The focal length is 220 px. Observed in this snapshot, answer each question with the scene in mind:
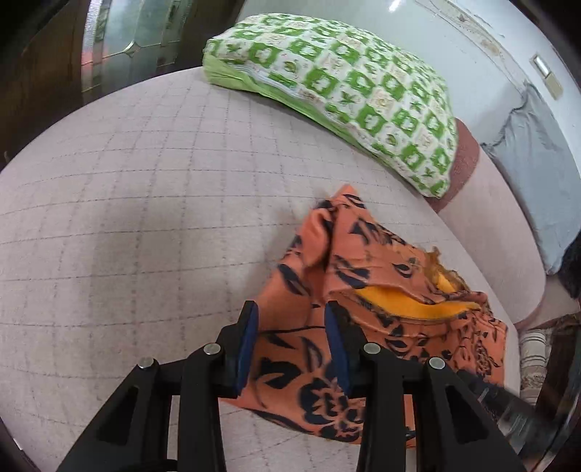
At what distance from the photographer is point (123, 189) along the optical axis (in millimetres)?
147

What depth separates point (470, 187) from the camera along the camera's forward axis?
37.5cm

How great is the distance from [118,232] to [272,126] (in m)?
0.243

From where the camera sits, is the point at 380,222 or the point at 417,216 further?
the point at 417,216

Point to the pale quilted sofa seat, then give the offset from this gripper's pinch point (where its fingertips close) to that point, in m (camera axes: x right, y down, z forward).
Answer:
(127,217), offset (-0.125, -0.059, 0.009)

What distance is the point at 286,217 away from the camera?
0.207 m

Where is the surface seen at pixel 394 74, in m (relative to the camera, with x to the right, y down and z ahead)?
(0.166, -0.274, 0.241)

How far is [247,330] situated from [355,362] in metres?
0.046

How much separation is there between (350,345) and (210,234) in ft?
0.427

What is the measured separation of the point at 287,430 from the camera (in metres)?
0.114

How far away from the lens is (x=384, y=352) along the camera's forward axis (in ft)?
0.236

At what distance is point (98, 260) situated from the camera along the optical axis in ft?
0.375

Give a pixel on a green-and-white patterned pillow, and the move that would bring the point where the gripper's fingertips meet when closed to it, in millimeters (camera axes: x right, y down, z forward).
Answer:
(345, 91), offset (79, -256, 119)

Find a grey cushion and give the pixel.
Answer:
(537, 174)

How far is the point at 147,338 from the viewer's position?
0.110 m

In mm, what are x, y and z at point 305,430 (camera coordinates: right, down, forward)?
(10, 108, 100)

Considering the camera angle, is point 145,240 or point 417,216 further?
point 417,216

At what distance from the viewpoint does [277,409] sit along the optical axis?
0.318ft

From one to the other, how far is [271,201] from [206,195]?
0.200 ft

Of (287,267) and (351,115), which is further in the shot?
(351,115)
